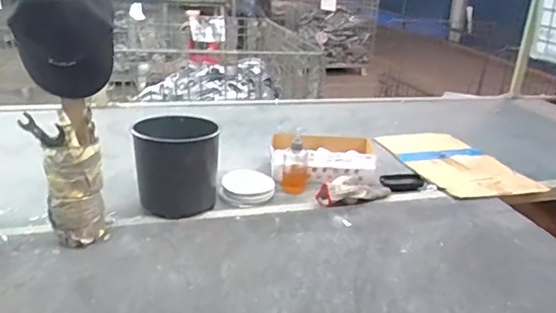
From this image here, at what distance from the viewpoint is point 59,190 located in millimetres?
891

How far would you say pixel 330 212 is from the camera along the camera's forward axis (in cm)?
110.9

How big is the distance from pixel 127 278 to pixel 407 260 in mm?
511

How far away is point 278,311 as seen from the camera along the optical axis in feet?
2.595

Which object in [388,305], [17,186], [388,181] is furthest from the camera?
[17,186]

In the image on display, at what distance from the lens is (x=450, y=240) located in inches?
40.11

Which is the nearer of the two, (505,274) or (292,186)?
(505,274)

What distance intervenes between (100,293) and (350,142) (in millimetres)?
825

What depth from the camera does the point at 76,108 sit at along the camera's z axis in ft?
2.988

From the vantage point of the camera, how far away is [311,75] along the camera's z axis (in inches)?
95.42

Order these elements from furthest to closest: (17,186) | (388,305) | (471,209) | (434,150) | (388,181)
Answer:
(434,150) → (17,186) → (388,181) → (471,209) → (388,305)

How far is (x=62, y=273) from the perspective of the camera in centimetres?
84.5

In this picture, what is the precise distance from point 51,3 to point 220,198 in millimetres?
582

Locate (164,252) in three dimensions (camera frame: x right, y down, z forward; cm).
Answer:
(-20.6, 17.6, 91.7)

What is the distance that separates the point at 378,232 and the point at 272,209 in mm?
251

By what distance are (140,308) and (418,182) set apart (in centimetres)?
81.8

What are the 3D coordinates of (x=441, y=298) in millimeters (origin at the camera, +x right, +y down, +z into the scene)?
(284, 246, 848)

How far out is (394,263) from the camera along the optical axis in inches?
36.54

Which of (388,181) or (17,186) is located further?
(17,186)

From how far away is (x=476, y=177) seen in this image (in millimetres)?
1412

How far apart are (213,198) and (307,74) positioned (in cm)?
144.8

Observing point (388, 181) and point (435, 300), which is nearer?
point (435, 300)

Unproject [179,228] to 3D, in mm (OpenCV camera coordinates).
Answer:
(-196, 144, 1003)
